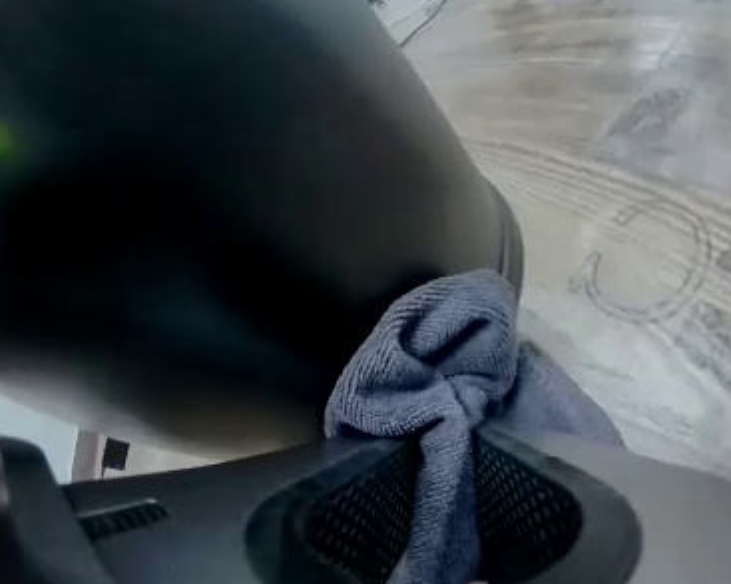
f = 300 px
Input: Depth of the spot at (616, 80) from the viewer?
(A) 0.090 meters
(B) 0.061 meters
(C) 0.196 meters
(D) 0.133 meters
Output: (D)
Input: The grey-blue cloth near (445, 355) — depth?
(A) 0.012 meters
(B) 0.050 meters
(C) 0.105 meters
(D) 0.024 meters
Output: (C)
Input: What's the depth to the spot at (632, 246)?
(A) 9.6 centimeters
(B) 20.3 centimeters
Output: (A)
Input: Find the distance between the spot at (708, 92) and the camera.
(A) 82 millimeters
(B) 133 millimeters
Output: (A)
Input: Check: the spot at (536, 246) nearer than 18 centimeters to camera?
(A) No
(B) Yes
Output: (B)
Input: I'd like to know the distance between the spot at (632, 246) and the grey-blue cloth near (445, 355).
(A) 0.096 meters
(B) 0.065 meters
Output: (A)
